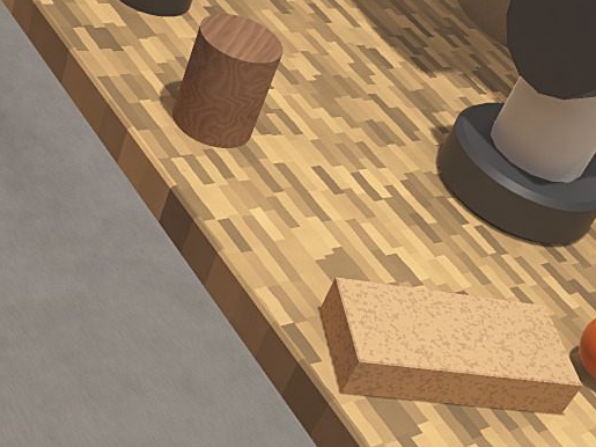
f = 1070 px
### Which lies at a shorter distance from the camera: the point at x=29, y=94 or the cylinder near x=226, y=80?
the cylinder near x=226, y=80

### how far away is the box near x=446, y=347 from the camera in this shot
approx. 53.4 centimeters

### what depth is the point at x=388, y=300 at
approx. 54.7 centimeters

### Need the camera-distance difference: the point at x=512, y=195 minus the point at x=285, y=346.
approx. 12.2 centimeters

### Need the farther of the point at x=421, y=383 and the point at x=200, y=50 from the camera.
the point at x=200, y=50

### What depth does the camera see the point at x=434, y=247 at?
approx. 63.9 centimeters

### How far off is the point at x=29, y=94 from the box near x=446, y=347?
approx. 178.3 centimeters

